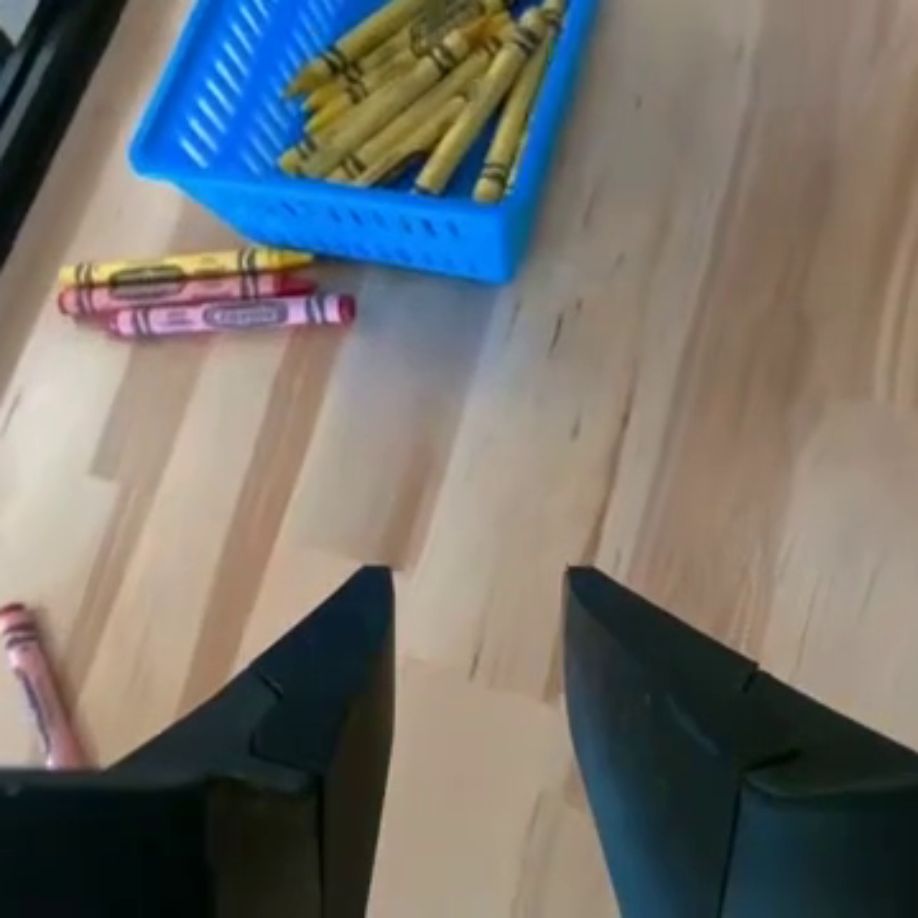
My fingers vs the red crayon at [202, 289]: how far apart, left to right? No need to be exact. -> Left 79 mm.
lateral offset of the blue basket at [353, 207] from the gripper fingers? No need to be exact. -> Left 25 mm.
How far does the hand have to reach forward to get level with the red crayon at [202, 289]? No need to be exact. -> Approx. 176 mm.
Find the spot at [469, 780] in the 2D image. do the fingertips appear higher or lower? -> Higher.
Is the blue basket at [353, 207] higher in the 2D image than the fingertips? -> Yes.
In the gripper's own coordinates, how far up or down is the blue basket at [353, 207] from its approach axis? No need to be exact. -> Up 45 mm.
